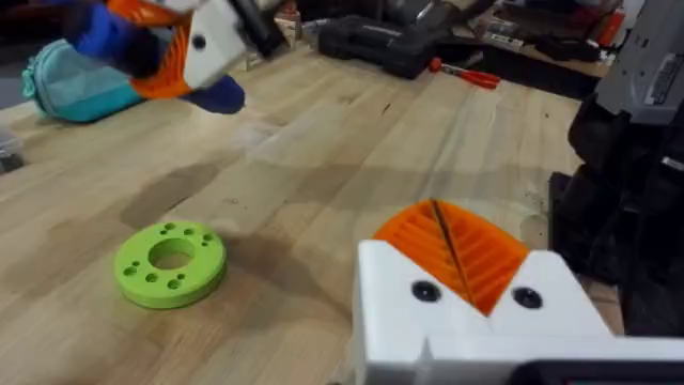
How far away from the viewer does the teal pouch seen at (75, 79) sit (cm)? Roughly 50.4 cm
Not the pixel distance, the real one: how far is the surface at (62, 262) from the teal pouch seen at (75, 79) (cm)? Roughly 28.3 cm
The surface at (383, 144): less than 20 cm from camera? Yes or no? No
